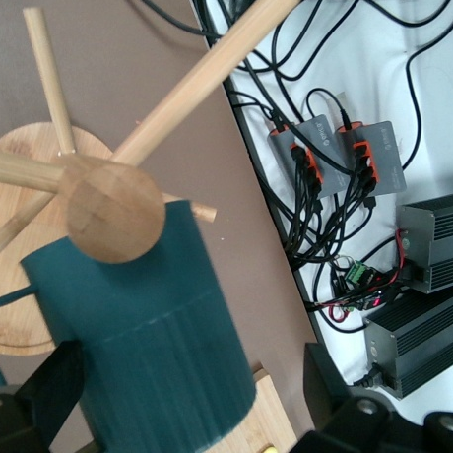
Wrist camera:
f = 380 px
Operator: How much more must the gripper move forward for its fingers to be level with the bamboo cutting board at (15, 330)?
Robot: Still 0.182 meters.
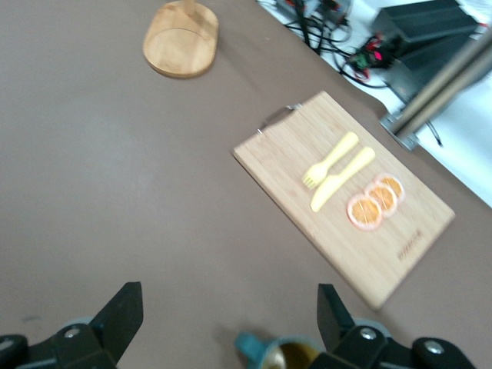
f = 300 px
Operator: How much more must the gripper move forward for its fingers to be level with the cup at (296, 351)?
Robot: Still 0.159 meters.
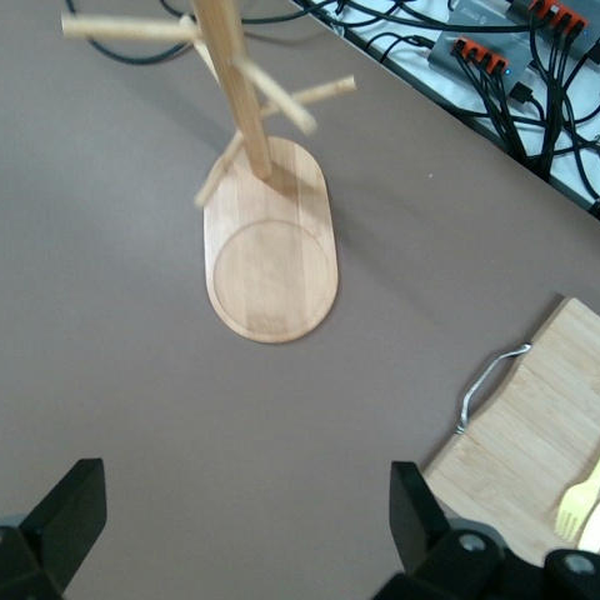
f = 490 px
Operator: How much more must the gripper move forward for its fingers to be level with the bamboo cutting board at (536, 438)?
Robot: Still 0.299 meters.
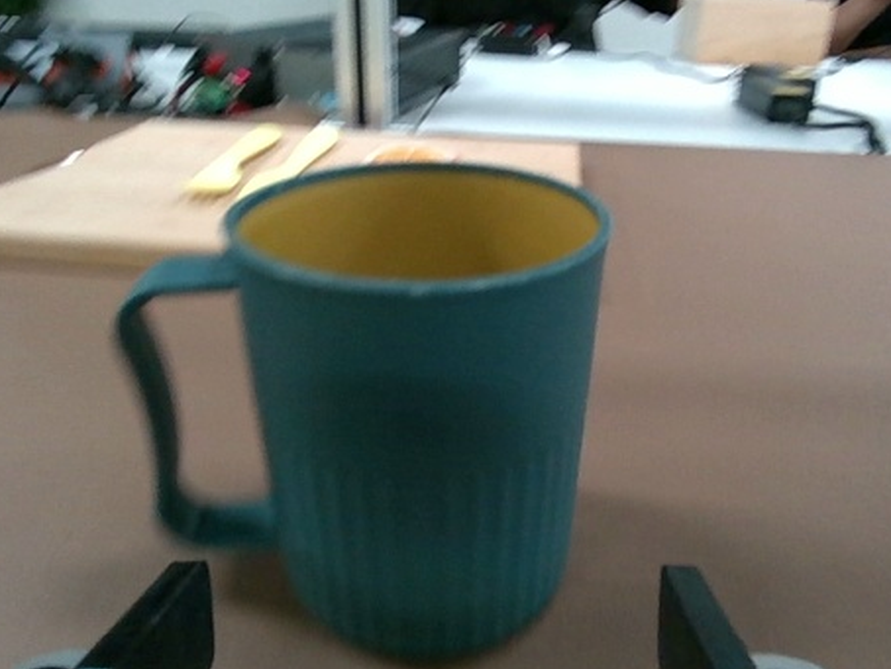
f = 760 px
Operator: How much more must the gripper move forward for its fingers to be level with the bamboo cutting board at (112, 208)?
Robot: Still 0.248 meters.
